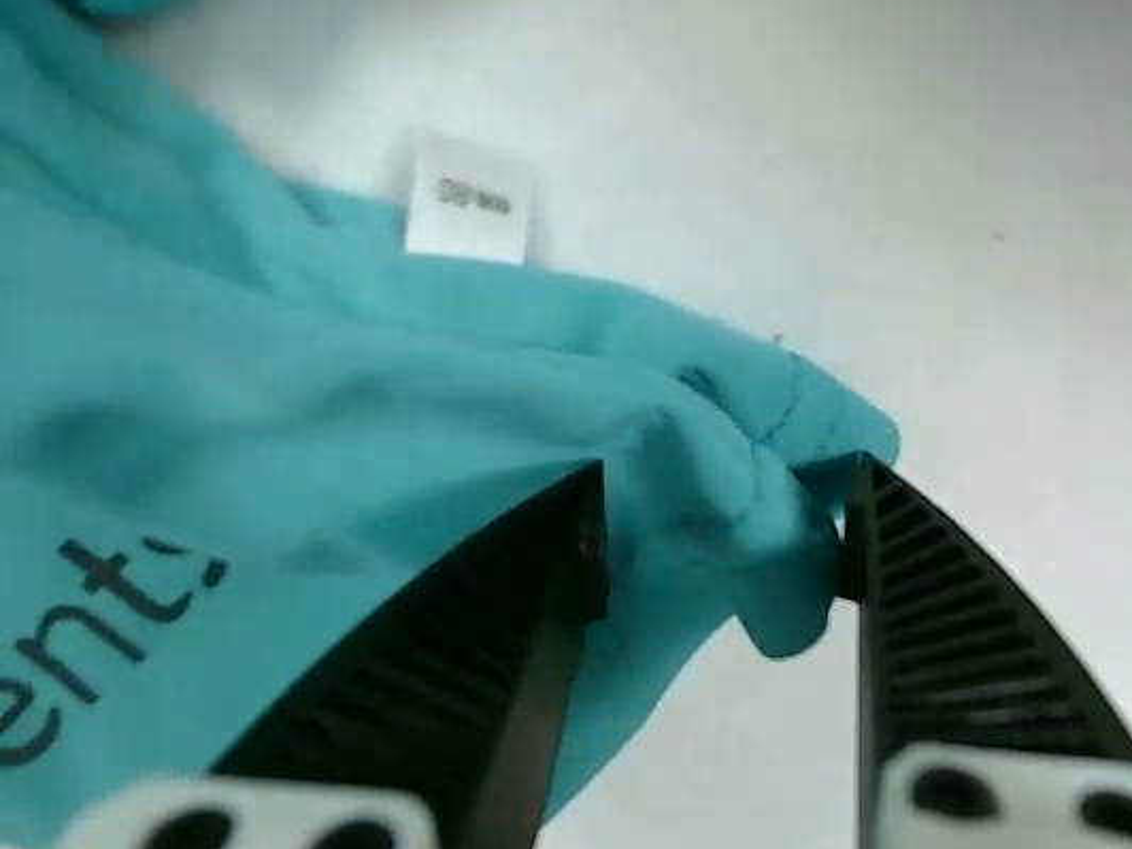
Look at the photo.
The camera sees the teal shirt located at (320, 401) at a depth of 129 millimetres.
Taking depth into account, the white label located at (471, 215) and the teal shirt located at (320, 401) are 32 millimetres apart.
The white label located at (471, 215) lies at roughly 130 millimetres from the camera.
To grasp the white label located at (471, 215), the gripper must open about 16 millimetres.
